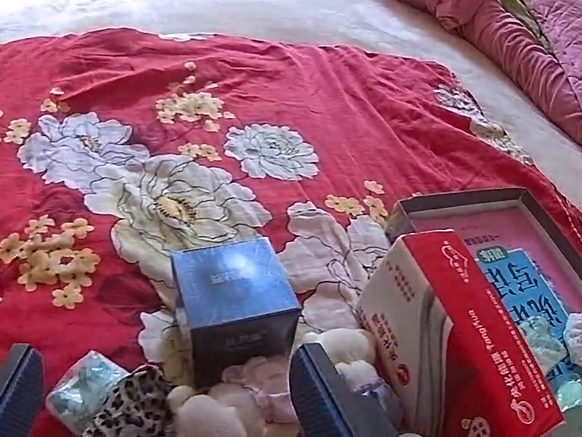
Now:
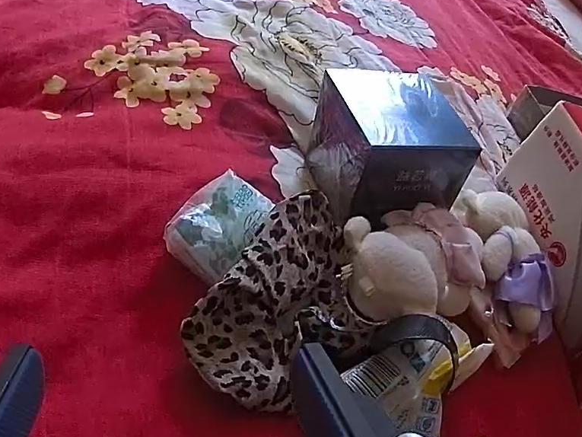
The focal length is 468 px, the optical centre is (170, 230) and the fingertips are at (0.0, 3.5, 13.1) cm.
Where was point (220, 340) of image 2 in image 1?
out of view
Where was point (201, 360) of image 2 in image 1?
out of view
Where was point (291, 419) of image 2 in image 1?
out of view
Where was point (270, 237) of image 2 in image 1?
[111, 407]
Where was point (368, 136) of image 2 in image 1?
[190, 320]
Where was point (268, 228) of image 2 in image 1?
[111, 400]
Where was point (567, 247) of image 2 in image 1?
[410, 368]
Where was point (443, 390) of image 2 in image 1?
out of view
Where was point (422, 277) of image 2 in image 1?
[226, 432]
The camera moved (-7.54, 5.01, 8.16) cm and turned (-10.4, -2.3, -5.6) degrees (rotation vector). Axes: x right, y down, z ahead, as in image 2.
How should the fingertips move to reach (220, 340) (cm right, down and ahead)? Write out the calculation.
In image 1: out of view, so can't triangulate
Depth by eye ≈ 19.3 cm
Right of the camera ≈ 2.1 cm
Down from the camera ≈ 4.7 cm
From the fingertips = (right, down, depth) − fingertips = (2.1, 4.7, 19.3) − (0.0, 3.5, 13.1) = (2.1, 1.2, 6.2) cm
Between the fingers? no
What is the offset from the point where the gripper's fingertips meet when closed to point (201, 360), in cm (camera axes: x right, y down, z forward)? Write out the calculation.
In image 1: out of view, so can't triangulate
Depth by eye ≈ 18.6 cm
Right of the camera = (x − centre x) × depth ÷ focal length = (201 − 170) × 18.6 ÷ 468 = 1.2 cm
Down from the camera = (y − centre y) × depth ÷ focal length = (360 − 230) × 18.6 ÷ 468 = 5.2 cm
From the fingertips = (right, down, depth) − fingertips = (1.2, 5.2, 18.6) − (0.0, 3.5, 13.1) = (1.2, 1.7, 5.5) cm
Between the fingers? no
